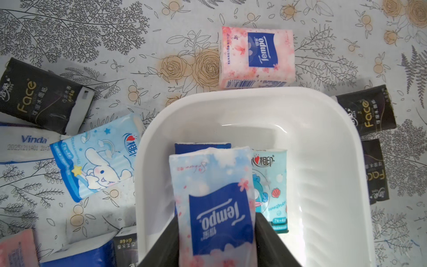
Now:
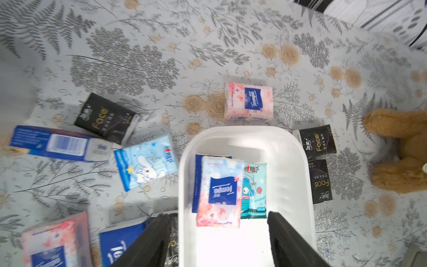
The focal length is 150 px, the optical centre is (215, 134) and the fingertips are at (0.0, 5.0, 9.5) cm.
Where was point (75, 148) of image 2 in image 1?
out of view
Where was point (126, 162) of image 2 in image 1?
[69, 159]
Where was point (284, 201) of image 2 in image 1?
[313, 204]
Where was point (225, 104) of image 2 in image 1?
[220, 64]
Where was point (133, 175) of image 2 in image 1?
[81, 179]
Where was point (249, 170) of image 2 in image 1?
[260, 162]
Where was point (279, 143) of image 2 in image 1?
[307, 116]
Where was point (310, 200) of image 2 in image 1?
[365, 209]
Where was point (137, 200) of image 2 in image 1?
[101, 209]
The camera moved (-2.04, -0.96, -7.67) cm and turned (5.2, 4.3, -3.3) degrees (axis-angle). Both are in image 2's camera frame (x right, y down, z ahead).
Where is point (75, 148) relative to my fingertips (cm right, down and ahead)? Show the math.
Same point in image 1: out of view, so can't triangulate
Estimated depth: about 16.6 cm
Right of the camera = (x - centre x) * depth / focal length = (75 - 215) * 16.6 / 150 = -15.5 cm
Down from the camera = (y - centre y) * depth / focal length = (148 - 134) * 16.6 / 150 = 1.5 cm
Offset = (right, down, depth) - fingertips = (-15.5, 1.5, 16.6) - (0.0, 5.0, 9.5) = (-15.5, -3.5, 7.1) cm
Would closing now pinch that exact spot? no
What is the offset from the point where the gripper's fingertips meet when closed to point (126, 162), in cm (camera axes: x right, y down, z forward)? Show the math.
Same point in image 1: (69, 159)
Lens distortion: small
Without the rotation = (69, 159) rotated by (-5.2, -4.3, 3.3) degrees = (41, 166)
Shift in x = 41 - 126 = -85 px
Pixels from centre = 41 - 215 = -174 px
Depth = (focal length * move right - pixels from centre * move ahead) / shift = (150 * (-2.04) - (-174) * (-7.67)) / (-85) = (-306 - 1334.58) / (-85) = -1640.58 / (-85) = 19.3 cm
Right of the camera: about -11.5 cm
Down from the camera: about 3.3 cm
Offset = (right, down, depth) - fingertips = (-11.5, 3.3, 19.3) - (0.0, 5.0, 9.5) = (-11.5, -1.7, 9.8) cm
Would closing now pinch that exact spot? no
